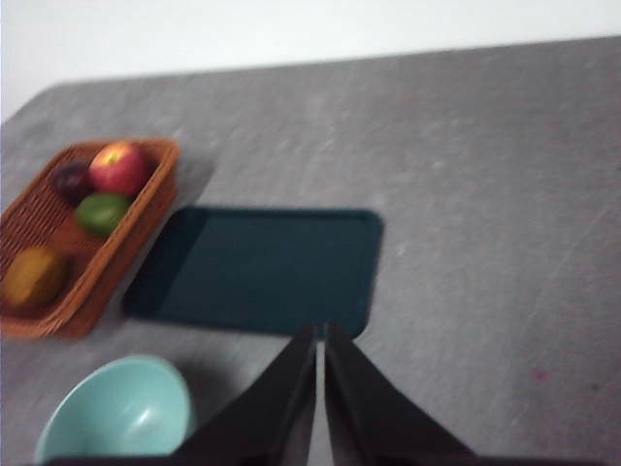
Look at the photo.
forward end effector travel left to the dark green tray @ <273, 271>:
0.311 metres.
the bowl @ <130, 408> distance (gripper tips):
0.328 metres.
the dark green tray @ <273, 271> left-right relation to gripper:
Left.
